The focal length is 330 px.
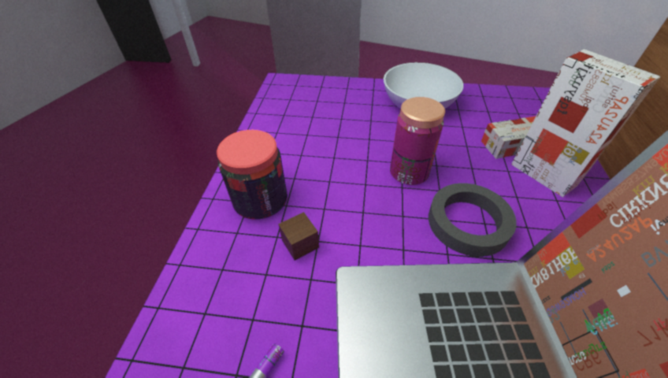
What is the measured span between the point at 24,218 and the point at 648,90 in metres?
2.21

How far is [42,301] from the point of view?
129.0cm

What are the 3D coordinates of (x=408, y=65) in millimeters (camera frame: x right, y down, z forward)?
(154, -255, 682)

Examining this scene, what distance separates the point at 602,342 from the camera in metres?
0.29

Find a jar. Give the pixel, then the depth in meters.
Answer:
(253, 173), 0.410 meters

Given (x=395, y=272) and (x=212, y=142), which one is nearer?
(x=395, y=272)

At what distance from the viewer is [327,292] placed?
1.303 ft

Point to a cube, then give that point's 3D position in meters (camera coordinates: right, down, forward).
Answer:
(299, 235), at (-0.042, 0.058, 0.409)

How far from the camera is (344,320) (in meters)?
0.36

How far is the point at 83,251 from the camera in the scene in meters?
1.44

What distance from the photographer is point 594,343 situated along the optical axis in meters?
0.30

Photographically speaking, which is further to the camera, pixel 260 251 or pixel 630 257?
pixel 260 251

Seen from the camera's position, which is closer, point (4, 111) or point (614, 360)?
point (614, 360)

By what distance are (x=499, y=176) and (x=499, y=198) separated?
0.08m

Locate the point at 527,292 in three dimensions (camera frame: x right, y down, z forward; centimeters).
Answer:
(22.4, 12.0, 38.2)

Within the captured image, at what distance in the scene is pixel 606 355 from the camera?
0.29 m

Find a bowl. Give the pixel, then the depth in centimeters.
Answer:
(422, 83), 69.4 centimeters

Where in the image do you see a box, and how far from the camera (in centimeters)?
(580, 118), 43.0 centimeters

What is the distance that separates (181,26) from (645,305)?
2820 millimetres

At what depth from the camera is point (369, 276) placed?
398 millimetres

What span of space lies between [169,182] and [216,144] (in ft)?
1.16
